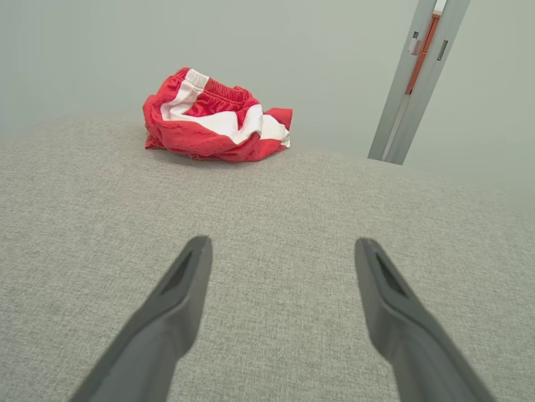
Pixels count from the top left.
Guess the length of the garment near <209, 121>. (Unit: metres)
I'd put the garment near <209, 121> at 0.167 metres.
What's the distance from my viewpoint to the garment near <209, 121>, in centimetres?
It's roughly 34.5 centimetres from the lens.
